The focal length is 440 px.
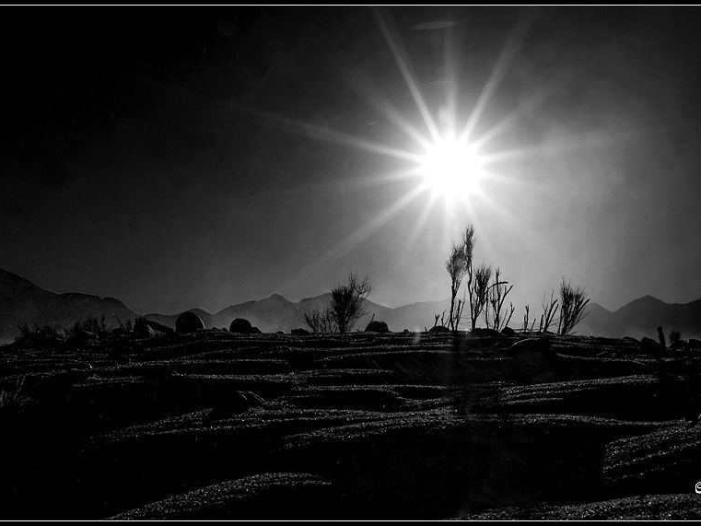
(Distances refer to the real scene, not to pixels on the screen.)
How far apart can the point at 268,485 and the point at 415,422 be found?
113 cm

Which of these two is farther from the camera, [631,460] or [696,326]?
[696,326]

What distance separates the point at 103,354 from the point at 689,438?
714 centimetres

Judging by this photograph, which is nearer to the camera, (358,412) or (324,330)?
(358,412)

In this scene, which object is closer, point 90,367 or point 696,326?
point 90,367

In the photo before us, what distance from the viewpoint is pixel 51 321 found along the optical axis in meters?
15.5

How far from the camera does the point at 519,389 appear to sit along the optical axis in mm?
4240

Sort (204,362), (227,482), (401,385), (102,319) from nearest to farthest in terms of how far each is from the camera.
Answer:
(227,482), (401,385), (204,362), (102,319)

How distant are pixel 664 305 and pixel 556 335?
72.7 metres

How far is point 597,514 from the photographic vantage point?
1777 millimetres

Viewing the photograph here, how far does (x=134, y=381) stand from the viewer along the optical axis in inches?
160

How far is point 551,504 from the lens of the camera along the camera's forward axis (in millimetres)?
2002

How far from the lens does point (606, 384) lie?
12.9 feet

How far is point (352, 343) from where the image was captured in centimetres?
776

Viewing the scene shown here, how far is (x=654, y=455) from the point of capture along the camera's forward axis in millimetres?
2281

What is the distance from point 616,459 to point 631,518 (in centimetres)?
77

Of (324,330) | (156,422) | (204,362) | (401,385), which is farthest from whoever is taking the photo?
(324,330)

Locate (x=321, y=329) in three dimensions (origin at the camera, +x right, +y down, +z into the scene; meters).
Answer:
(-1.40, 3.21, 21.37)

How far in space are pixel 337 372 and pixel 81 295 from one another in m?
49.4

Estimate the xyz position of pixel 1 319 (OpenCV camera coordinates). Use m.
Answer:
(-26.06, 4.23, 33.67)

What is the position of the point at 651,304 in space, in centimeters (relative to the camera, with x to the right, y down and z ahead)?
(4810, 667, 6971)

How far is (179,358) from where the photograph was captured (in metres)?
5.96

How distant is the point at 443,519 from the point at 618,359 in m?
5.48
